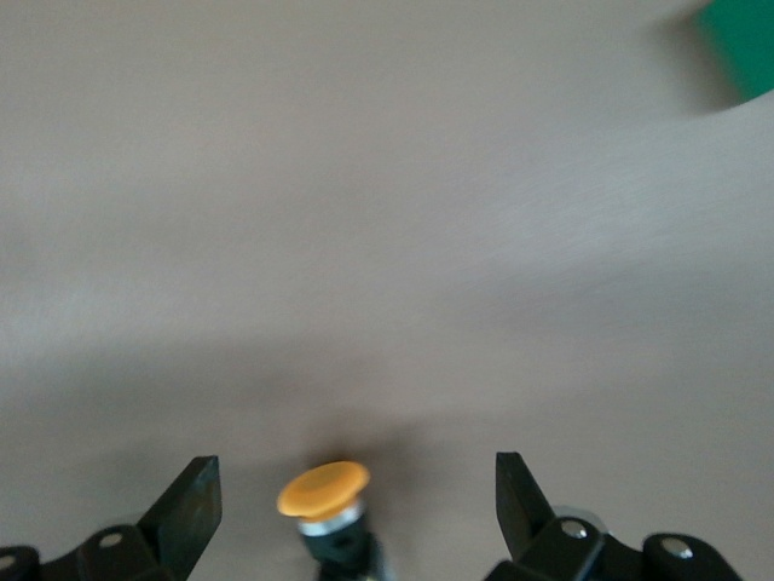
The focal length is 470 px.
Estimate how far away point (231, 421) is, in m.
0.220
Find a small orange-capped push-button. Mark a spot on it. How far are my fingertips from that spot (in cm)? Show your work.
Where the fingertips would meet: at (359, 462), depth ≈ 16.4 cm
Small orange-capped push-button: at (323, 490), depth ≈ 20.1 cm
Forward = object depth - fingertip depth = 20.1 - 16.4 = 3.7 cm
Right of the fingertips ≈ -1.8 cm
Down from the fingertips ≈ 2.6 cm
Distance = √(forward² + right² + down²) = √(3.7² + (-1.8)² + 2.6²) = 4.9 cm
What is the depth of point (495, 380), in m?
0.223
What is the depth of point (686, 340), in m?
0.225
